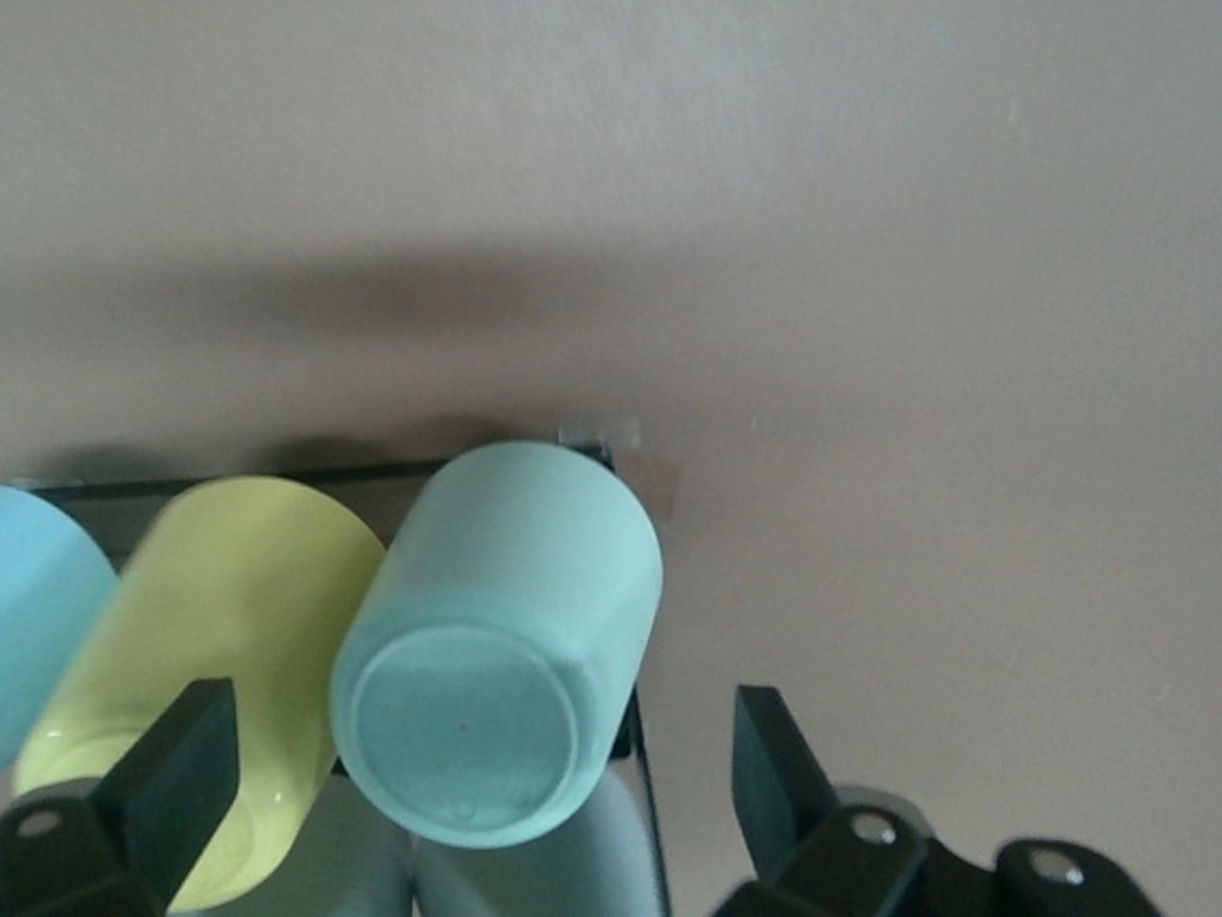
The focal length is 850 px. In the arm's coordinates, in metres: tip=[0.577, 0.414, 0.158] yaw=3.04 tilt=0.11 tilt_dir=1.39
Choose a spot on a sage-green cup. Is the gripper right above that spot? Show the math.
Sage-green cup: at (502, 632)
Spot straight below the gripper: (493, 699)
Gap right in the image ≈ 0.002 m
Gap up in the image ≈ 0.014 m
Image right, in the arm's axes = (cos(yaw), sin(yaw)) = (cos(3.04), sin(3.04)) = (-0.995, 0.101)
Image up, in the arm's axes = (-sin(yaw), cos(yaw)) = (-0.101, -0.995)
Move = gap right × image right + gap up × image up = 0.002 × (-0.995, 0.101) + 0.014 × (-0.101, -0.995) = (-0.003, -0.014) m
Target = tip + move = (0.577, 0.414) + (-0.003, -0.014) = (0.574, 0.400) m
Length of the move = √((-0.003)² + (-0.014)²) = 0.014 m
Lined up (within 0.02 m)? 0.014 < 0.02, so yes
